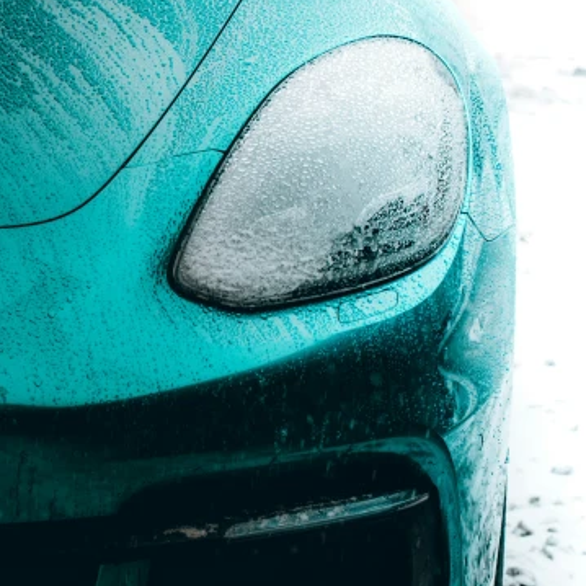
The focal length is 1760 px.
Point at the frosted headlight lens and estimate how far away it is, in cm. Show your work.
Pixel: (333, 182)
Endpoints: (193, 296), (451, 77)
Span in pixels = √((451 − 193)² + (296 − 77)²) = 338 px
Actual span ≈ 46.1 cm
Depth = focal length × actual span ÷ span in pixels = 1760 × 46.1 ÷ 338 = 240.0 cm
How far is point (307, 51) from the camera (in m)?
2.56
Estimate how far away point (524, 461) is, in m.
3.44
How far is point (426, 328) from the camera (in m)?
2.26
